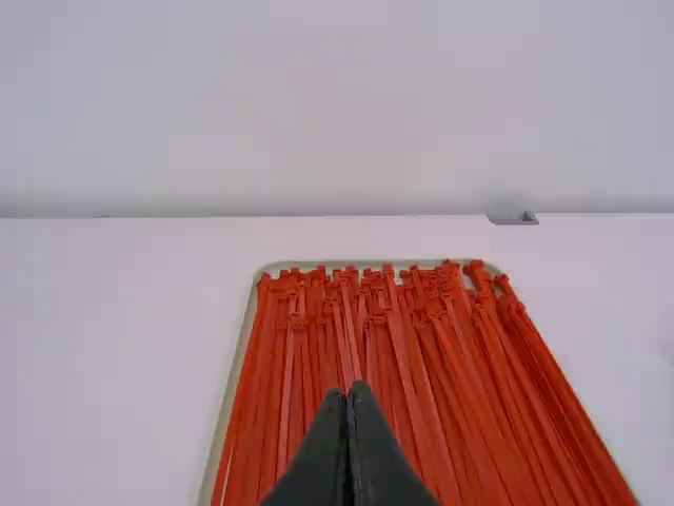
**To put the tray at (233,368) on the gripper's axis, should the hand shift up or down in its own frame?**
down

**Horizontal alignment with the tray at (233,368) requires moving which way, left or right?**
left

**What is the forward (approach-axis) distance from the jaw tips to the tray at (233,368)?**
roughly 19.0 cm

